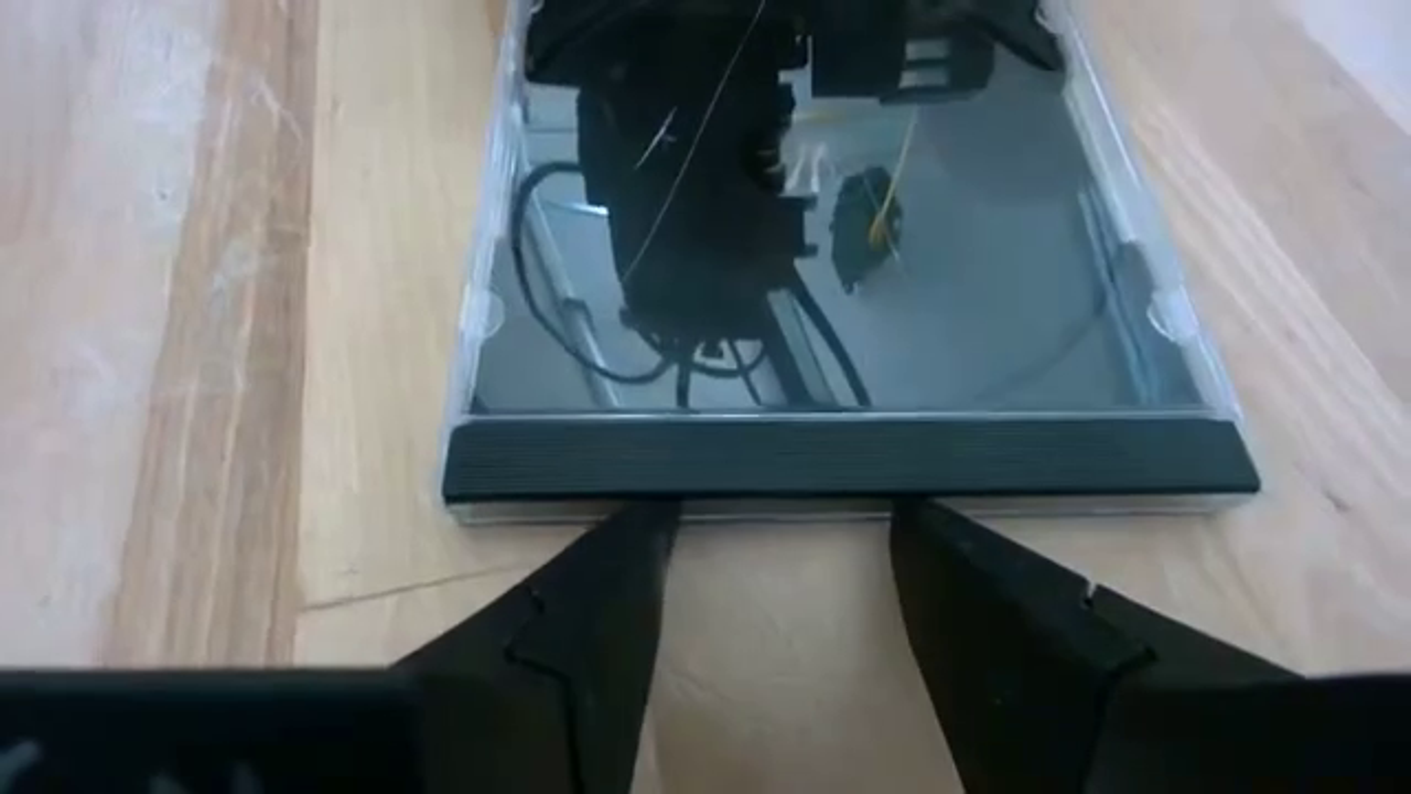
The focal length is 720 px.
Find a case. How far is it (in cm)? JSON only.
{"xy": [825, 296], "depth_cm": 12.9}
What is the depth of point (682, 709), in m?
0.097
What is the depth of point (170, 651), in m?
0.099
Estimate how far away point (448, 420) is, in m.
0.117
